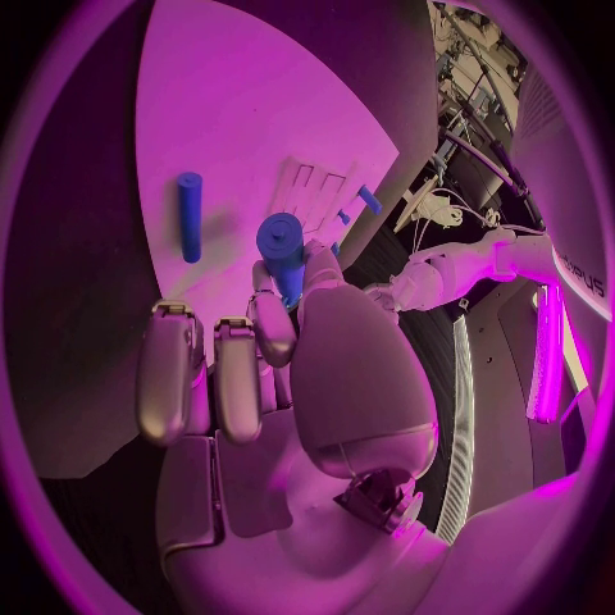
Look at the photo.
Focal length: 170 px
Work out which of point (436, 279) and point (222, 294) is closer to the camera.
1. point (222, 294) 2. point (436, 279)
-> 1.
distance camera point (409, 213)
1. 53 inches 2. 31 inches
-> 1.
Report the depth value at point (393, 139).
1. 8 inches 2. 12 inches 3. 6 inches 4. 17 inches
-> 1.
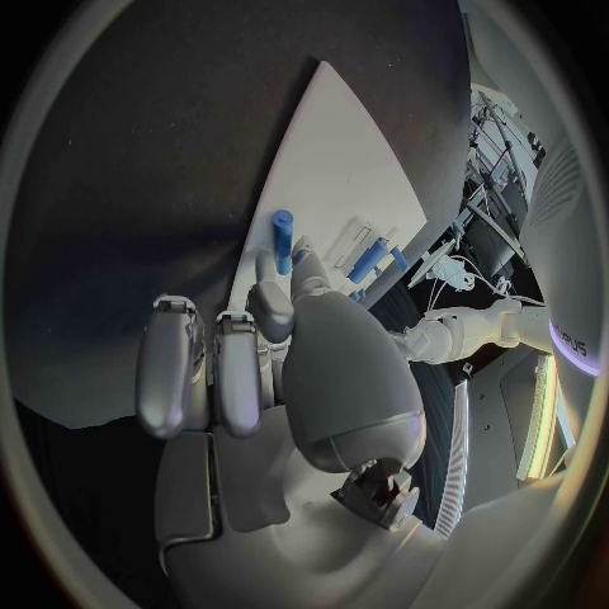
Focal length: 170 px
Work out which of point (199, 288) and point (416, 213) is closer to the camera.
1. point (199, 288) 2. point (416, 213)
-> 1.
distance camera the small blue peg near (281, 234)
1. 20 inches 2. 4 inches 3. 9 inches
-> 2.
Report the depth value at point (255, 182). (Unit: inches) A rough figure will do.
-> 4 inches
